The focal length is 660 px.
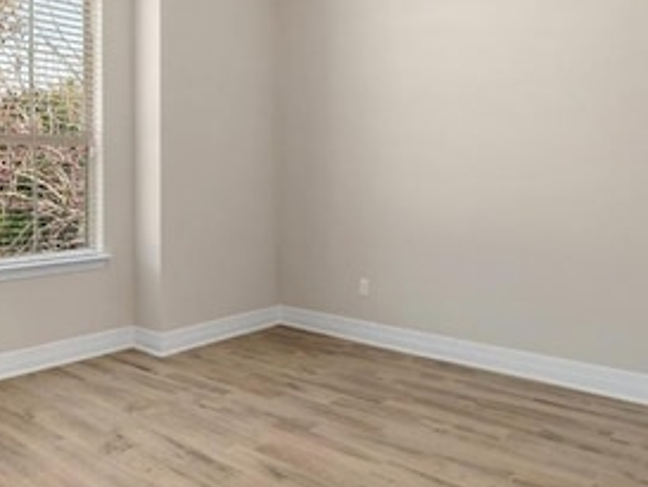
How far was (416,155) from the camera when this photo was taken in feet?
13.7

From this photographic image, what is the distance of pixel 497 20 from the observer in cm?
376

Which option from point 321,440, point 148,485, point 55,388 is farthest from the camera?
point 55,388

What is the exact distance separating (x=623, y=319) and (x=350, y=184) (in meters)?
1.83

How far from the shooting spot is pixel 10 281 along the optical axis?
11.9 feet

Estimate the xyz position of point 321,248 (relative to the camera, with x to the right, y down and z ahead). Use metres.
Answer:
(-0.03, 0.01, 4.71)

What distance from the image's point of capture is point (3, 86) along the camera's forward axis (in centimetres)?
351

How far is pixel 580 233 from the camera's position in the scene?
11.9 ft

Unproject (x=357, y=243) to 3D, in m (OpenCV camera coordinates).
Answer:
(0.21, -0.02, 4.52)

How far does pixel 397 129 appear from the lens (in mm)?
4253

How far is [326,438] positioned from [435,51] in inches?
93.3

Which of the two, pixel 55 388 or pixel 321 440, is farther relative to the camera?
pixel 55 388

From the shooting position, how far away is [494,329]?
3967 millimetres

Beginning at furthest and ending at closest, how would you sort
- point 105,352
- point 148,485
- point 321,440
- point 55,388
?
point 105,352 → point 55,388 → point 321,440 → point 148,485

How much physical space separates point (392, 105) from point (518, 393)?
73.1 inches

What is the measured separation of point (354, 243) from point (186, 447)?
206cm

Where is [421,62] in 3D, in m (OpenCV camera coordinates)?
(0.59, -1.14, 4.10)

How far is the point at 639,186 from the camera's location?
3.41m

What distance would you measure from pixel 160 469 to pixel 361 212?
2324 mm

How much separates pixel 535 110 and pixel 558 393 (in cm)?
149

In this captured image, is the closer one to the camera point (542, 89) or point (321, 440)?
point (321, 440)

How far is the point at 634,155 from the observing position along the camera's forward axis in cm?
340

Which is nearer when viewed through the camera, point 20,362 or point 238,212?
point 20,362
